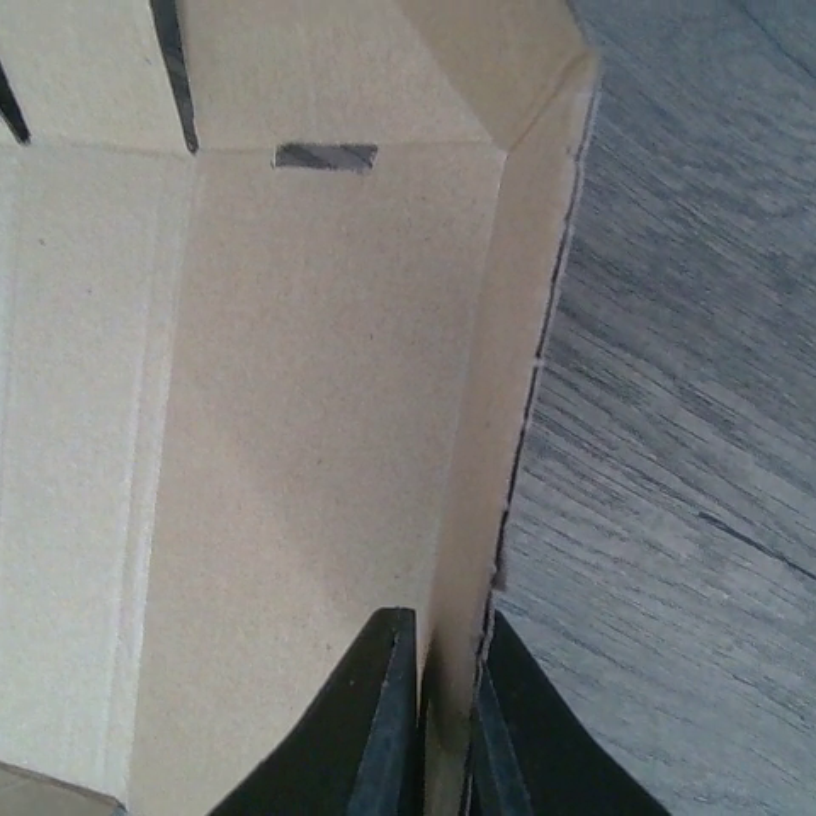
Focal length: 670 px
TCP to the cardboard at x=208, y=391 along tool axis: 9.8 cm
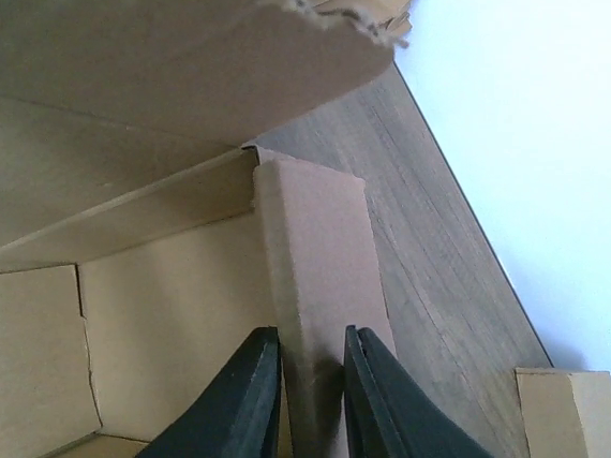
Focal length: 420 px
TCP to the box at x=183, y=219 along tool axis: 6.0 cm
